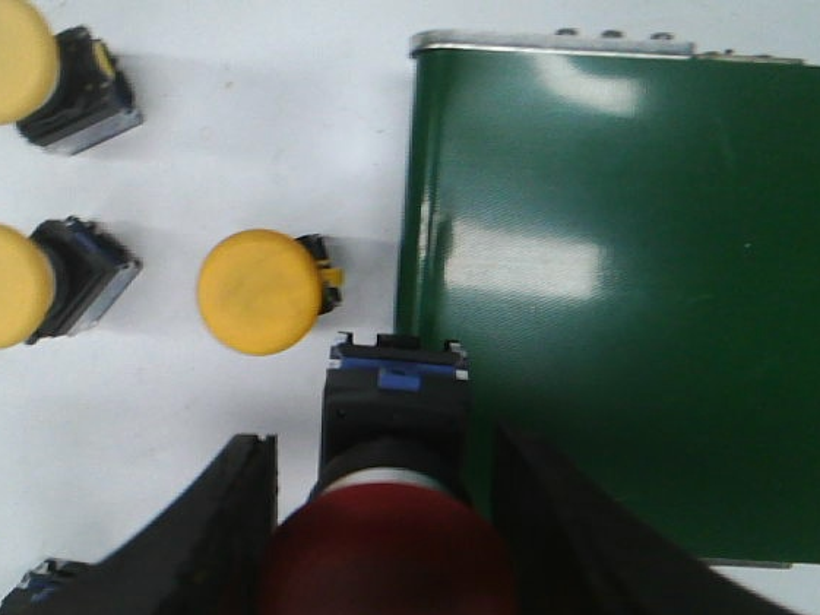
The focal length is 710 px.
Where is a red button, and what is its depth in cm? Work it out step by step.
Pixel: (386, 592)
Endpoints: (259, 592), (513, 592)
Size in pixels = 513 - 259 = 254 px
True size ≈ 3.7 cm
Distance from the camera = focal length * true size / size in pixels = 710 * 3.7 / 254 = 10.3 cm
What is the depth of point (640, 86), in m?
0.21
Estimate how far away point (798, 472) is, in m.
0.22
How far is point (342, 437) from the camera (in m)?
0.14
